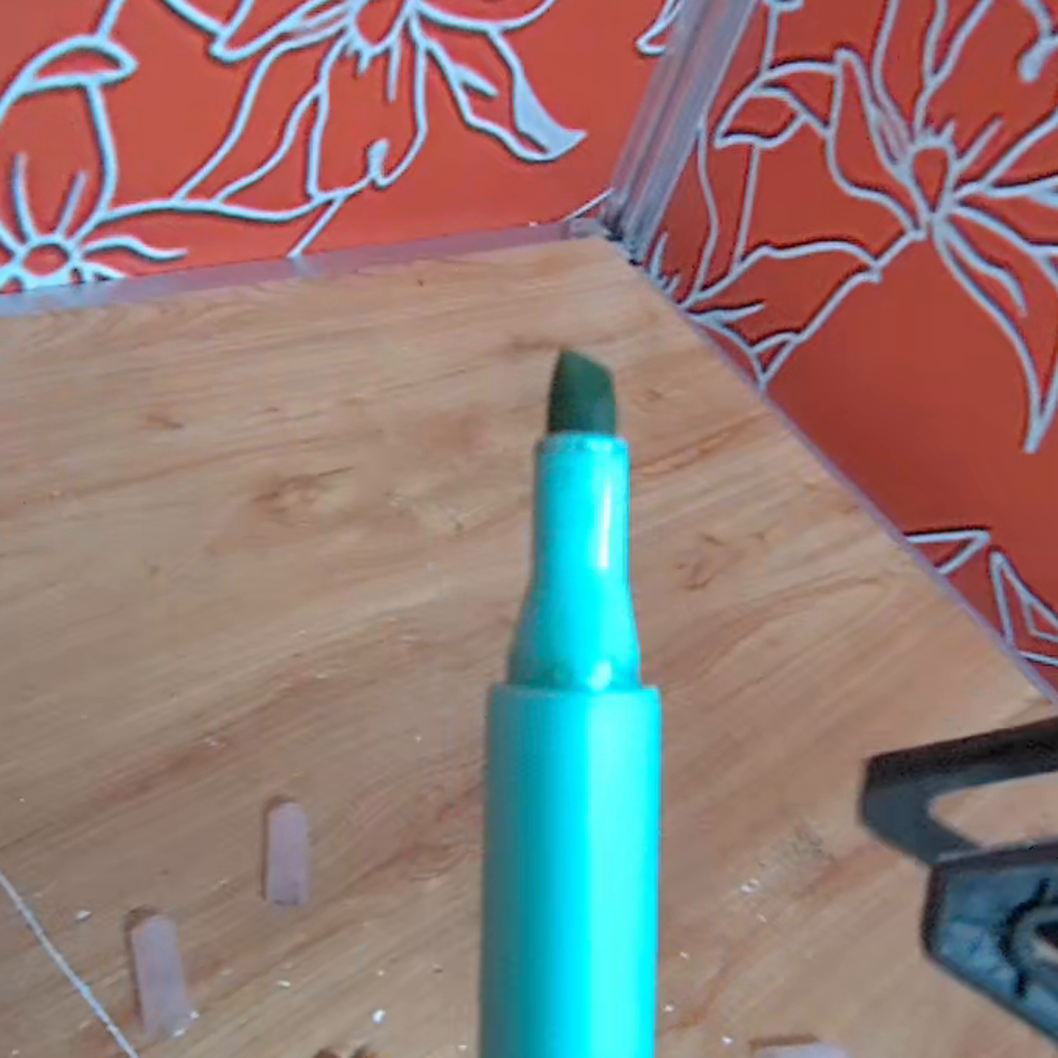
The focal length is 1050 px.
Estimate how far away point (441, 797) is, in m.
0.458
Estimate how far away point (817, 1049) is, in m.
0.441
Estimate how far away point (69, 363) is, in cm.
53.2
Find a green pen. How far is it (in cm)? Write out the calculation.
Location: (573, 713)
Endpoints: (482, 987), (654, 991)
Size in pixels = √((654 − 482)² + (991 − 987)²) = 172 px
Real size ≈ 1.4 cm
Distance = focal length × real size ÷ size in pixels = 1050 × 1.4 ÷ 172 = 8.5 cm
